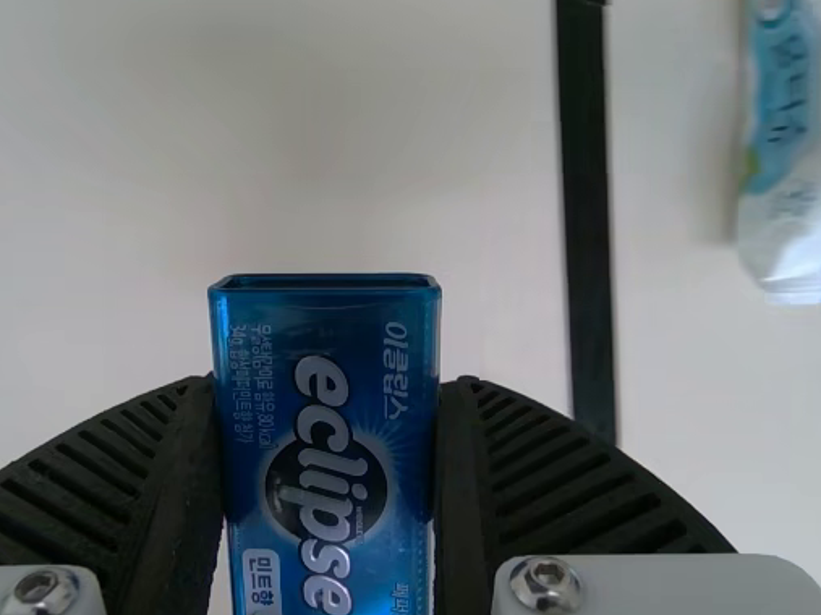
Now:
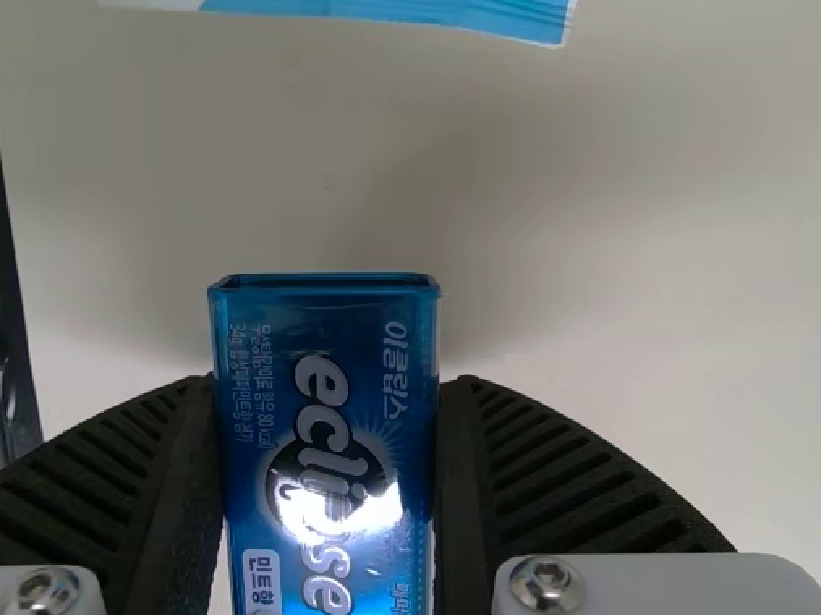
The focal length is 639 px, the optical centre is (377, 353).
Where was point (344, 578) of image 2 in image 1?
moved
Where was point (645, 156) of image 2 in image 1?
out of view
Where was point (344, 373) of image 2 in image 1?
moved
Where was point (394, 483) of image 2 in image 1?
moved
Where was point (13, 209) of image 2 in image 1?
[623, 396]
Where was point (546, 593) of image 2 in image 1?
on the gripper
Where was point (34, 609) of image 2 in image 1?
on the gripper
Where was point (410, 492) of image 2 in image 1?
moved
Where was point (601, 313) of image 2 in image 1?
out of view
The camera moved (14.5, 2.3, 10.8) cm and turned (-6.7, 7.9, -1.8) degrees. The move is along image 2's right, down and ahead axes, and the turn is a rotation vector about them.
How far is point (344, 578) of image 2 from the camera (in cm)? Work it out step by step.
In image 1: it moved, so can't triangulate
Depth ≈ 11.2 cm
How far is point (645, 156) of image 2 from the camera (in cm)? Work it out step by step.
In image 1: out of view, so can't triangulate
Depth ≈ 14.9 cm
